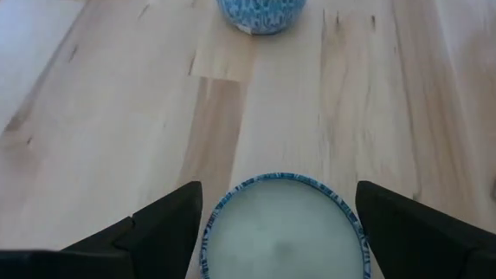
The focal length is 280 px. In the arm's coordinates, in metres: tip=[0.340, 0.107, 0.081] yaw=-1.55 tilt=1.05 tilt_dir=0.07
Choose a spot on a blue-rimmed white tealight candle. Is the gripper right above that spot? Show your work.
Blue-rimmed white tealight candle: pixel (281, 241)
Where the gripper would land: (281, 200)
Error right in the image ≈ -0.001 m
Error up in the image ≈ -0.015 m
Image right, in the arm's axes = (cos(yaw), sin(yaw)) = (cos(-1.55), sin(-1.55)) = (0.021, -1.000)
Image up, in the arm's axes = (-sin(yaw), cos(yaw)) = (1.000, 0.021)
Move = error right × image right + error up × image up = -0.001 × (0.021, -1.000) + (-0.015) × (1.000, 0.021) = (-0.015, 0.001) m
New position = tip + move = (0.340, 0.107) + (-0.015, 0.001) = (0.325, 0.108) m
Length of the move = √((-0.015)² + 0.001²) = 0.015 m
Lined up (within 0.02 m)? 0.015 < 0.02, so yes
